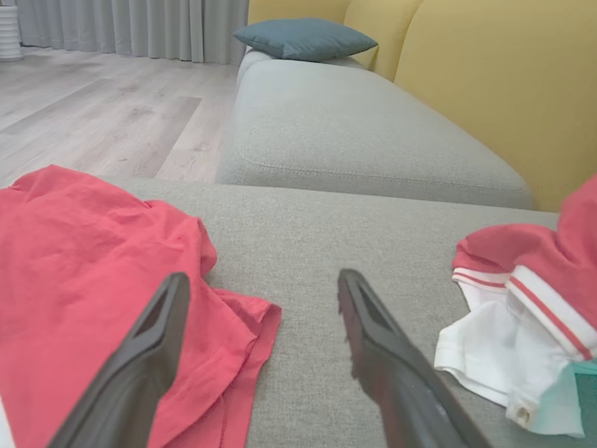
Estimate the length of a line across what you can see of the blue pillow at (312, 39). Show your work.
Physical size: about 65.2 cm
Edge pixels: (235, 33), (378, 45)
Size in pixels = sqrt((378 - 235)^2 + (45 - 33)^2) = 144 px
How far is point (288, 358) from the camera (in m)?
0.231
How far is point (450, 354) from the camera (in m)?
0.232
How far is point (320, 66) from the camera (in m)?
1.377
